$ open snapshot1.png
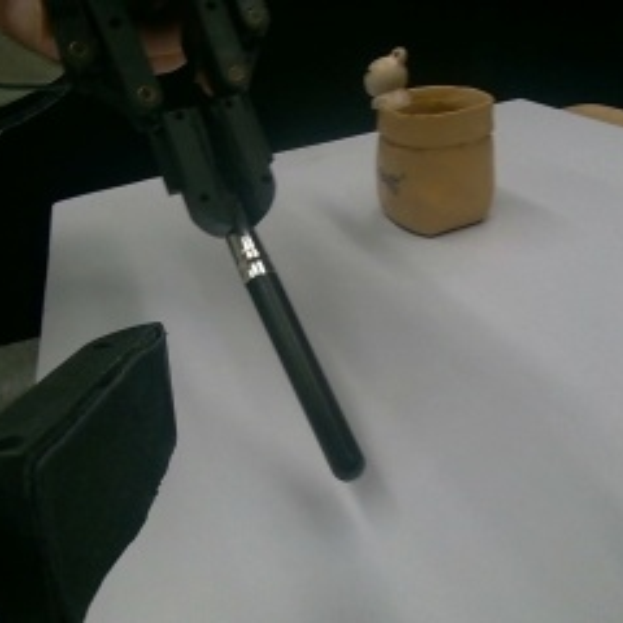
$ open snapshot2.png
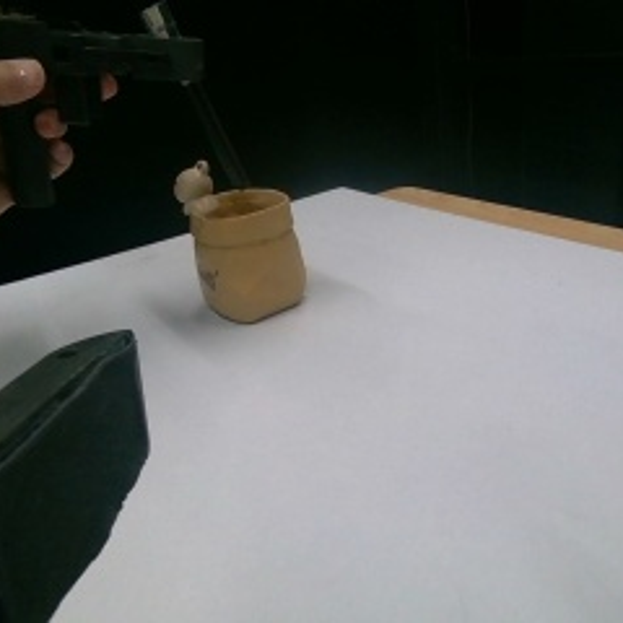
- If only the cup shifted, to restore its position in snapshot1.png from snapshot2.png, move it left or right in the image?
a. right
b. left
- a
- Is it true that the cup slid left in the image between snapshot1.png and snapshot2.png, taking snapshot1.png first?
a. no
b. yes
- b
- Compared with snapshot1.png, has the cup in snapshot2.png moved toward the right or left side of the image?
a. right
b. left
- b
